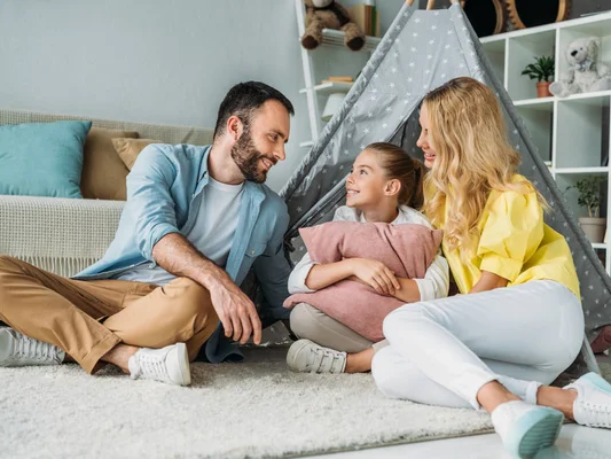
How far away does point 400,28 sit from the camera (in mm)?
2448

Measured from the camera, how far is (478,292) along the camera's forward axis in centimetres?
176

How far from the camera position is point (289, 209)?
94.8 inches

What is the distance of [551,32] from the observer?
413 centimetres

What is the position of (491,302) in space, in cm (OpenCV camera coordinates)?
(39, 15, 164)

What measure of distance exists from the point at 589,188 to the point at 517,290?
2465 millimetres

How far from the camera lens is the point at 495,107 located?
1.94 m

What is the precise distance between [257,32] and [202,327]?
3179 millimetres

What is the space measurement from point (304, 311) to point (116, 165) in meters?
1.77

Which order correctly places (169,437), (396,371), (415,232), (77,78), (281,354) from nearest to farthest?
(169,437)
(396,371)
(415,232)
(281,354)
(77,78)

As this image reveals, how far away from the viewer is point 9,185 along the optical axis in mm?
3206

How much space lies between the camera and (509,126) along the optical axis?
2.18 meters

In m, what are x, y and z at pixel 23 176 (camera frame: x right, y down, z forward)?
(-1.17, -0.22, 3.23)

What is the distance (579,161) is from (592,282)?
1885 millimetres

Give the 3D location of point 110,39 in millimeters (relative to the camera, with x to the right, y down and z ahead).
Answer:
(-1033, -1005, 4117)

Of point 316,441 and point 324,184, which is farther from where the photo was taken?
point 324,184

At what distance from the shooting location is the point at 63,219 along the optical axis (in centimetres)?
288

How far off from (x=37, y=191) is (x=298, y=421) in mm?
2149

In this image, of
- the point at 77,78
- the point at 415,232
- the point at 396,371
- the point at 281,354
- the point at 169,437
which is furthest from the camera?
the point at 77,78

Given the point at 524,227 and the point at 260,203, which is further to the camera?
the point at 260,203

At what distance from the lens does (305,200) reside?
2.40 meters

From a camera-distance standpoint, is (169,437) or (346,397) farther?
(346,397)

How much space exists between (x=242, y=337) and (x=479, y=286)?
554mm
